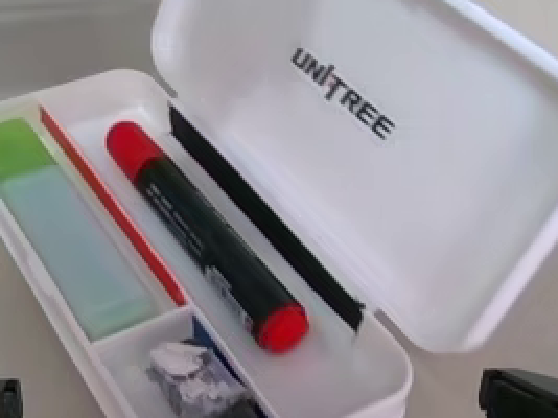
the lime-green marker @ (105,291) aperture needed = 24 mm.
